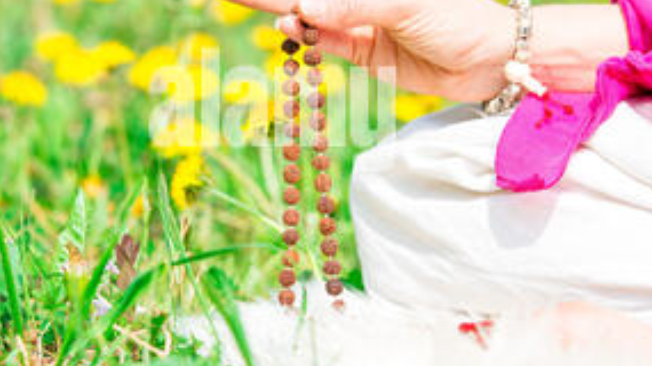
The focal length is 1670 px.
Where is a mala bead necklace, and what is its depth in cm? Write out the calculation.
Position in the image: (316, 165)
Endpoints: (293, 303), (303, 24)
Apparent size = sqrt((303 - 293)**2 + (303 - 24)**2) = 279 px
Physical size ~ 16.9 cm
Distance from the camera = focal length * physical size / apparent size = 1670 * 16.9 / 279 = 101.2 cm
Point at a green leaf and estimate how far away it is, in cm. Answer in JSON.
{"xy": [232, 316], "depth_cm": 90.7}
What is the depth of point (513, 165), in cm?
99.6
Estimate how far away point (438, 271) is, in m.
1.04
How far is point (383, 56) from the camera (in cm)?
110.7
